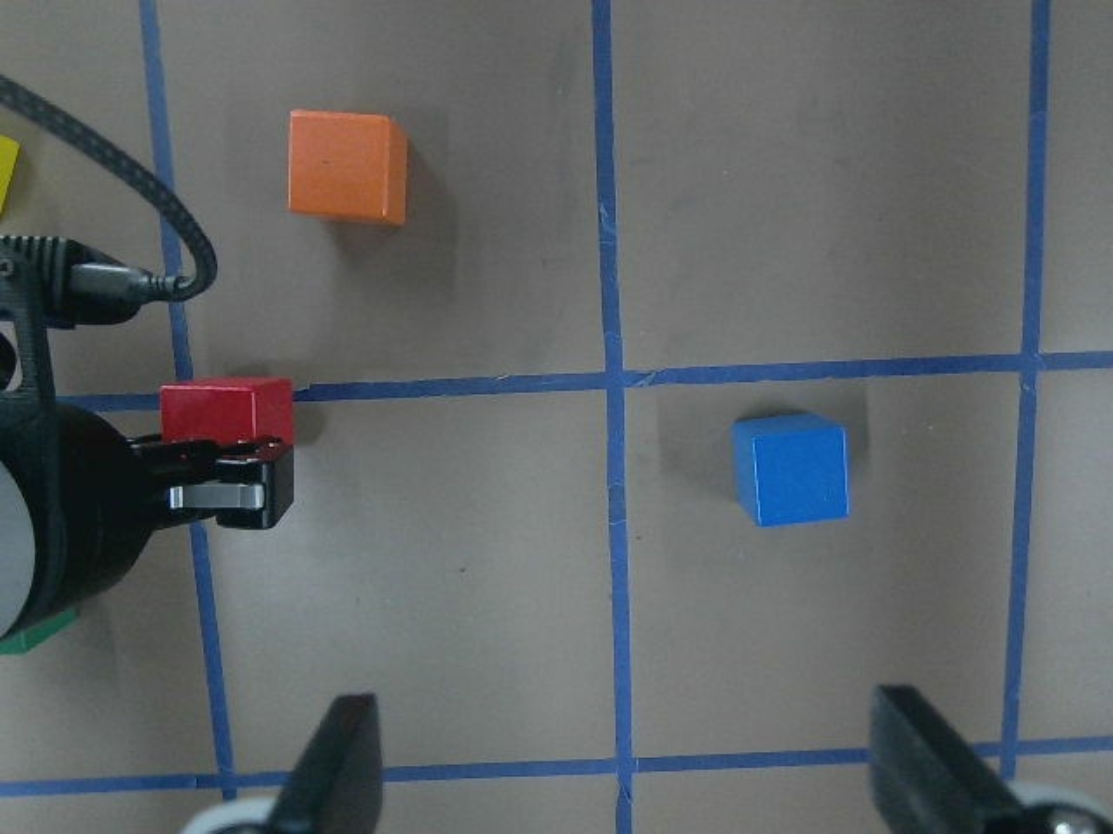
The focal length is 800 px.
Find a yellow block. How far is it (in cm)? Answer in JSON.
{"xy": [9, 148], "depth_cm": 43.2}
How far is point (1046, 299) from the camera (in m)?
0.46
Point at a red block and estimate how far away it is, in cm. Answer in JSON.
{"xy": [230, 409], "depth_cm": 40.0}
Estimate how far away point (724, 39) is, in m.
0.43
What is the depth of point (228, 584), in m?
0.48
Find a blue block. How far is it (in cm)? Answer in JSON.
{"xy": [790, 459], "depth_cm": 41.6}
